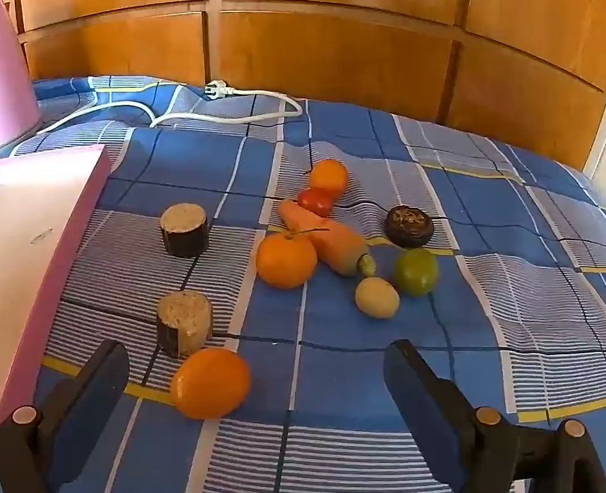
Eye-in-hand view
1. Need to know if the point at (213, 245) is further from the camera than the point at (274, 79).
no
2. Need to know if the dark round fruit located at (409, 222) is further from the camera than the pale yellow fruit located at (377, 298).
yes
3. Need to know if the carrot located at (329, 238) is further from the camera than the tomato located at (316, 202).
no
4. Need to know if the point at (385, 466) is further from the camera than the point at (506, 362).
no
